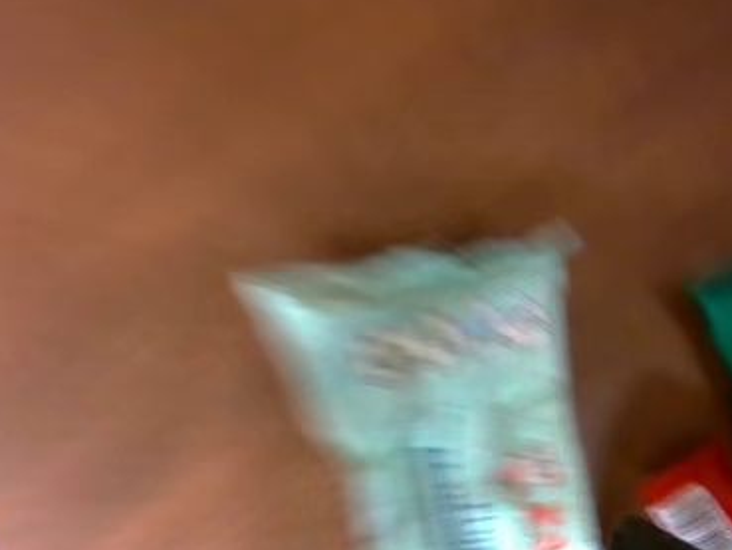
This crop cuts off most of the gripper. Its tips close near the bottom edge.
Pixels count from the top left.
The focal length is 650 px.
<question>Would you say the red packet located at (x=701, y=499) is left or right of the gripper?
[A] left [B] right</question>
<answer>[B] right</answer>
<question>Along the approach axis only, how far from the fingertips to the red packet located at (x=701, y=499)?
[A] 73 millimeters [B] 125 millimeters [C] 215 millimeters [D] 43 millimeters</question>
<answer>[A] 73 millimeters</answer>
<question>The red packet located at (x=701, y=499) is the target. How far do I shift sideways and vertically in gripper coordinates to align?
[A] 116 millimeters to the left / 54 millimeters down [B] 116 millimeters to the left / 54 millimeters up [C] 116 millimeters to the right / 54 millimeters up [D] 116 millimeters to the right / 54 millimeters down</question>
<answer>[D] 116 millimeters to the right / 54 millimeters down</answer>
